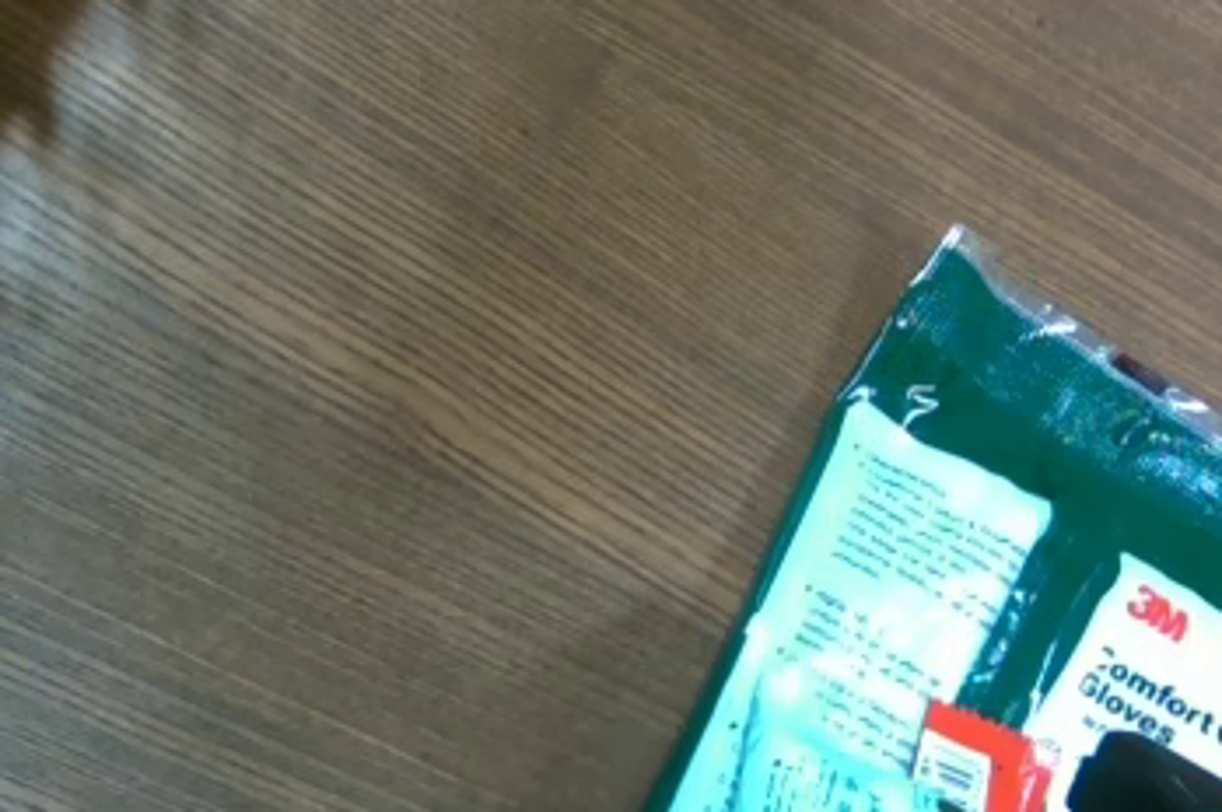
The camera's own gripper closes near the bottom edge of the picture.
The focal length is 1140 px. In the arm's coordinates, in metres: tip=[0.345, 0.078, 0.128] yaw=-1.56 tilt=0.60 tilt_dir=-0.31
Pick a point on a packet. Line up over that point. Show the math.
Packet: at (1055, 561)
Spot straight below the gripper: (326, 646)
Gap right in the picture ~ 0.162 m
Gap up in the picture ~ 0.017 m
Picture right, in the arm's axes = (cos(yaw), sin(yaw)) = (cos(-1.56), sin(-1.56)) = (0.011, -1.000)
Picture up, in the arm's axes = (-sin(yaw), cos(yaw)) = (1.000, 0.011)
Move = gap right * picture right + gap up * picture up = 0.162 * (0.011, -1.000) + 0.017 * (1.000, 0.011) = (0.019, -0.162) m
Goal = tip + move = (0.345, 0.078) + (0.019, -0.162) = (0.364, -0.084) m
Length of the move = sqrt(0.019**2 + (-0.162)**2) = 0.163 m
Lined up before the move (within 0.02 m)? 0.163 >= 0.02, so no
